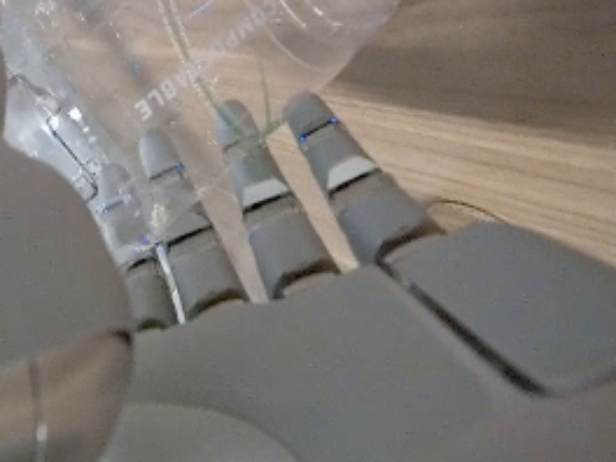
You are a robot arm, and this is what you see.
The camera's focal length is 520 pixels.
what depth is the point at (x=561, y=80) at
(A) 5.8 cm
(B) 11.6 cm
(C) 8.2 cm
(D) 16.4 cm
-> D
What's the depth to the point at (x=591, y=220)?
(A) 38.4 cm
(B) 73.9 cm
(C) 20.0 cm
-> C
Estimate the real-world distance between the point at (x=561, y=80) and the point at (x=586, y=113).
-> 1.1 cm
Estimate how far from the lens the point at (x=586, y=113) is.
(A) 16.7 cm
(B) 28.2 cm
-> A
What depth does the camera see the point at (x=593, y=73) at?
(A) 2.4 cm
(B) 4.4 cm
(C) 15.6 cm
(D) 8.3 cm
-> C
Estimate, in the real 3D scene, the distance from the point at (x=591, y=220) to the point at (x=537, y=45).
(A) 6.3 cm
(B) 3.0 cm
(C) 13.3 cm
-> A
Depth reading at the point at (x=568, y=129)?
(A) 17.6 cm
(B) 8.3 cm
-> A
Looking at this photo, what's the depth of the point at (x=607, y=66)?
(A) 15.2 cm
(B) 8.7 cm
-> A
